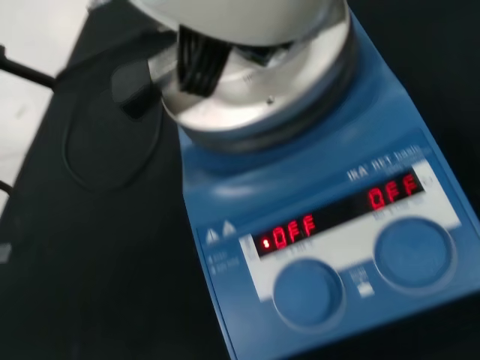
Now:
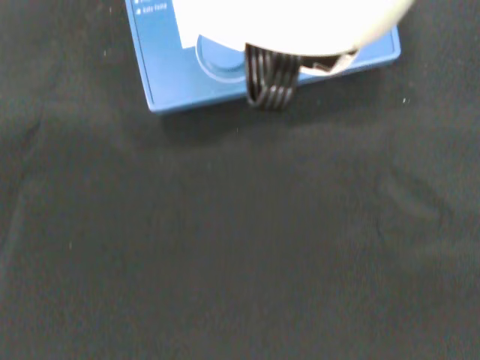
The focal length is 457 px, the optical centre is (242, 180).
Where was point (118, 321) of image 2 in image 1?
out of view
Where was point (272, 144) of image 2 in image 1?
out of view
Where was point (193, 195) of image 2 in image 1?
out of view
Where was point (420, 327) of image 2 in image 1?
out of view
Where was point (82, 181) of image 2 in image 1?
out of view
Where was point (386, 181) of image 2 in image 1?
out of view
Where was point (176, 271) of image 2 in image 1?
out of view
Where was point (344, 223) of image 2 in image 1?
out of view
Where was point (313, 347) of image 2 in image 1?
out of view
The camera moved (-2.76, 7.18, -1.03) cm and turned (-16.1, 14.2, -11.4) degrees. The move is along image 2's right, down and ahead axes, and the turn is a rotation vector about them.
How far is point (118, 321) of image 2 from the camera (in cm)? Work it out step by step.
In image 1: out of view, so can't triangulate
Depth ~ 27.3 cm
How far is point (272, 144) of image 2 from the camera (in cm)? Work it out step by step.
In image 1: out of view, so can't triangulate
Depth ~ 29.6 cm
